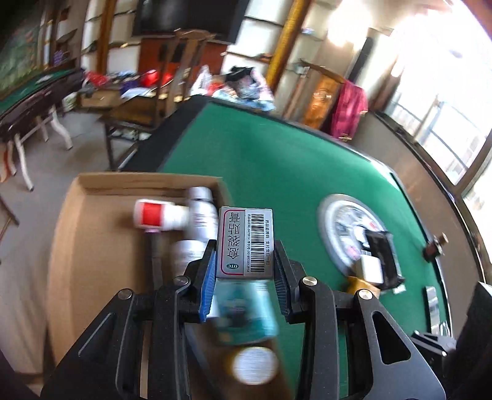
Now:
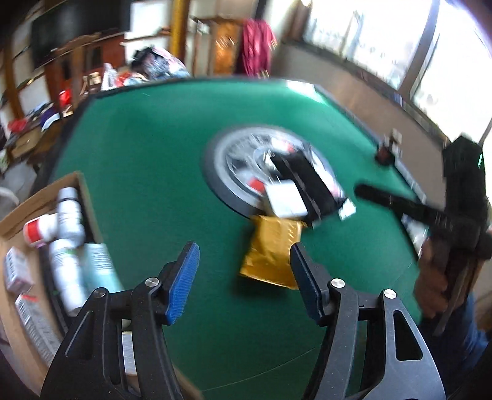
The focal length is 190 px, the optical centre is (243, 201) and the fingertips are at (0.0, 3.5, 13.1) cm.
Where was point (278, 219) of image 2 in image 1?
[367, 283]
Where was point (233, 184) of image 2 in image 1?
[337, 245]
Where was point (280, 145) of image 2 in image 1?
[368, 223]
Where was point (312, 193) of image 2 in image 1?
[387, 270]
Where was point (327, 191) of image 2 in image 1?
[395, 271]
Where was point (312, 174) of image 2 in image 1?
[390, 256]
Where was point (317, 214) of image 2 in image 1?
[385, 286]
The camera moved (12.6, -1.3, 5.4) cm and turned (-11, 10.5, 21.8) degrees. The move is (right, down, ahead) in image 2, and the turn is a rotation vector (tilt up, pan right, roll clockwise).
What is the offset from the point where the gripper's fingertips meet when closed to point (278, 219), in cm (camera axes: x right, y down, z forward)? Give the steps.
Match in image 1: (367, 283)
Lens distortion: too large to triangulate
Depth ≈ 21.4 cm
Right of the camera = (x − centre x) × depth / focal length = (278 − 243) × 21.4 / 190 = 3.9 cm
Down from the camera = (y − centre y) × depth / focal length = (219 − 201) × 21.4 / 190 = 2.0 cm
Offset = (right, down, depth) − fingertips = (3.9, 2.0, 21.4) − (0.0, 3.5, 13.1) = (3.9, -1.5, 8.3) cm
Would closing now pinch that exact spot? no
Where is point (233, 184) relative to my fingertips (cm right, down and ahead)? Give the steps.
Match in image 1: (337, 245)
Lens distortion: too large to triangulate
Depth ≈ 26.9 cm
Right of the camera = (x − centre x) × depth / focal length = (233 − 243) × 26.9 / 190 = -1.4 cm
Down from the camera = (y − centre y) × depth / focal length = (184 − 201) × 26.9 / 190 = -2.4 cm
Offset = (right, down, depth) − fingertips = (-1.4, -2.4, 26.9) − (0.0, 3.5, 13.1) = (-1.4, -5.9, 13.8) cm
Would closing now pinch that exact spot? no
